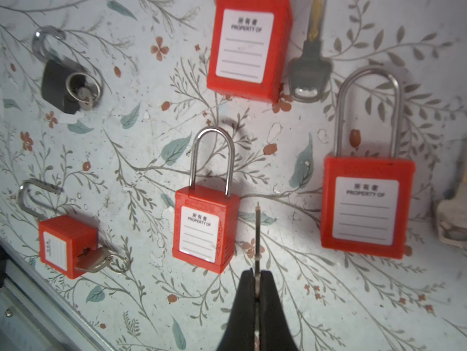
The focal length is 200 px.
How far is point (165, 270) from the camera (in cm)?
16.6
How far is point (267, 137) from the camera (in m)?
0.125
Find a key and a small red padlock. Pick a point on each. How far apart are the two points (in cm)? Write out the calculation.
Key: at (309, 67), depth ≈ 11.0 cm
Small red padlock: at (367, 185), depth ≈ 9.4 cm
Gap in the image plane ≈ 6.5 cm
Depth gap = 11.0 - 9.4 = 1.6 cm
Straight-line distance = √(gap in the image plane² + depth gap²) = √(6.5² + 1.6²) = 6.7 cm
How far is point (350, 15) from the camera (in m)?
0.103
